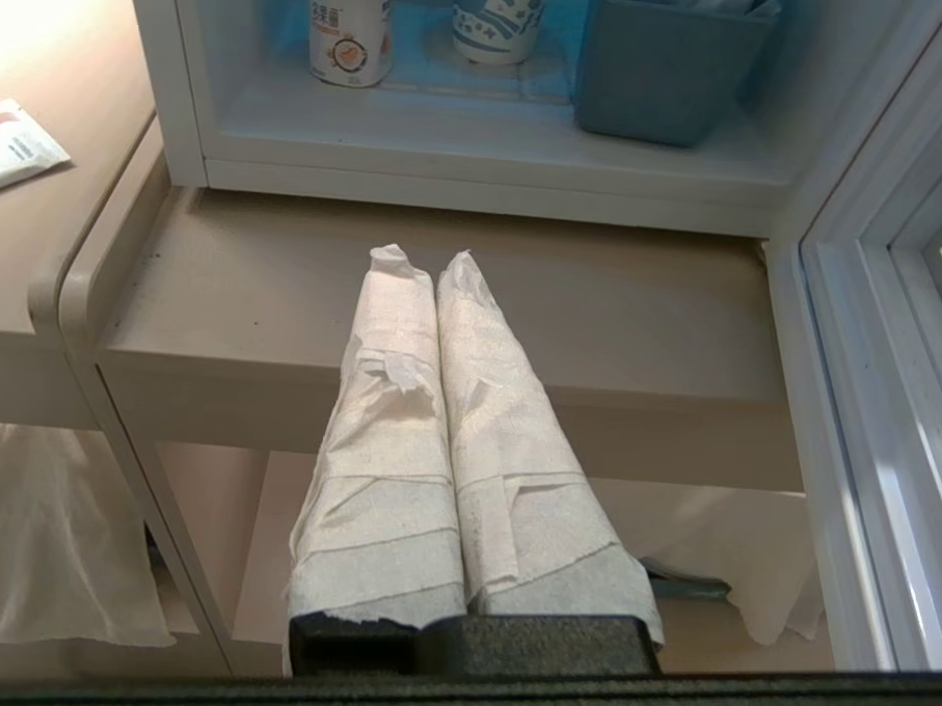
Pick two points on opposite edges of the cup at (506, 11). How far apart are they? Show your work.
Physical span: about 5.4 cm
Opposite edges: (453, 11), (542, 11)
Apparent span = 542 - 453 = 89 px
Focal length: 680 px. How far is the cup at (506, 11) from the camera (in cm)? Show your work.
Distance from the camera = focal length * physical span / apparent span = 680 * 5.4 / 89 = 41.3 cm
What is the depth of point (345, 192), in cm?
39.9
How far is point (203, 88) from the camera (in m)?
0.36
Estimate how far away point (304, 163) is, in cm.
38.8
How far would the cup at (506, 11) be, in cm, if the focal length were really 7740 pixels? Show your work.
Distance from the camera = focal length * physical span / apparent span = 7740 * 5.4 / 89 = 469.6 cm
